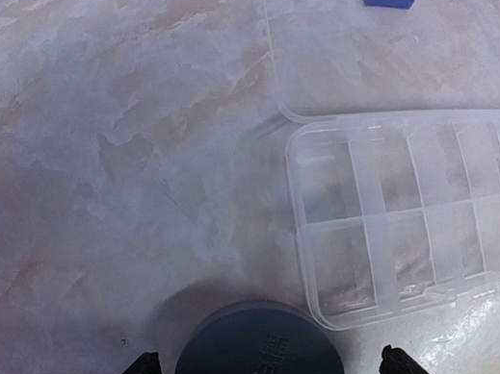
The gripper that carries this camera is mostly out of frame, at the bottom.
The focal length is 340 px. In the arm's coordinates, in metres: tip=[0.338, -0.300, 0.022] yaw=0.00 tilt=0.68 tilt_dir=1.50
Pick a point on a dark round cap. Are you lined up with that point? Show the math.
Dark round cap: at (259, 369)
Going straight down, the gripper lands at: (271, 369)
Gap right in the picture ≈ -0.004 m
Gap up in the picture ≈ 0.001 m
Picture right, in the arm's axes = (cos(yaw), sin(yaw)) = (cos(0.00), sin(0.00)) = (1.000, 0.000)
Picture up, in the arm's axes = (-sin(yaw), cos(yaw)) = (0.000, 1.000)
Move = gap right × picture right + gap up × picture up = -0.004 × (1.000, 0.000) + 0.001 × (0.000, 1.000) = (-0.004, 0.001) m
New position = tip + move = (0.338, -0.300) + (-0.004, 0.001) = (0.334, -0.299) m
Length of the move = √((-0.004)² + 0.001²) = 0.004 m
Lined up (within 0.02 m)? 0.004 < 0.02, so yes
